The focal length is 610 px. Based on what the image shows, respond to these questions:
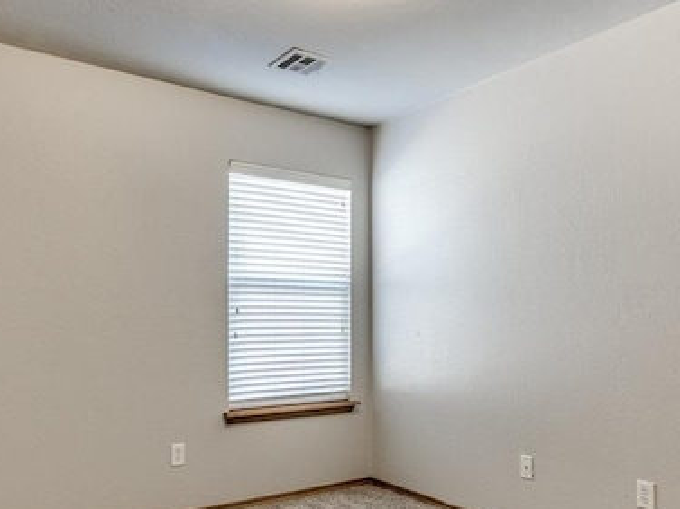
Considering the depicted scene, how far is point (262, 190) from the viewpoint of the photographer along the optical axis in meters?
3.76

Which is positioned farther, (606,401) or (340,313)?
(340,313)

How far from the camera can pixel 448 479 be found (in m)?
3.48

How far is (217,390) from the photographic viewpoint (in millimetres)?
3437

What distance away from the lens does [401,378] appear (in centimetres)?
387

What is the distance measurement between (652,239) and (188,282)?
7.56 feet

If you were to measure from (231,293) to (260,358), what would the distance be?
44 centimetres

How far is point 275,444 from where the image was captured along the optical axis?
362cm

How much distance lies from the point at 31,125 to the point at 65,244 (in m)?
0.59

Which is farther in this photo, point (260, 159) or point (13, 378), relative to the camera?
point (260, 159)

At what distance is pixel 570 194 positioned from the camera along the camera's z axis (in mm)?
3007

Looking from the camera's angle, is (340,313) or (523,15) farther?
(340,313)

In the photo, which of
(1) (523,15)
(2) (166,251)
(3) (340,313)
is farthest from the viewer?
(3) (340,313)

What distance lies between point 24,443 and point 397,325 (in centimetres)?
223

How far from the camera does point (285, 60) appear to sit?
3125 millimetres

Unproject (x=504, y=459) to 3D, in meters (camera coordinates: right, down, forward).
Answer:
(0.86, 1.09, 3.19)

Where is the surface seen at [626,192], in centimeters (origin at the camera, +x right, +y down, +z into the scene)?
(126, -27, 278)

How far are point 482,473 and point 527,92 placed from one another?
79.8 inches

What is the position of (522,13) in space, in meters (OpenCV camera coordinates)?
(0.77, -1.01, 2.72)

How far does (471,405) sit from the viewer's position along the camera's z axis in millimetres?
3399

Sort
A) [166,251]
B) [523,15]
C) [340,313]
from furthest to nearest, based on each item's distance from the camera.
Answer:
[340,313] → [166,251] → [523,15]

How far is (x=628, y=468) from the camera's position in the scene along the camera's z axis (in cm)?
266

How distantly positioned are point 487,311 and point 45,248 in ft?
7.57
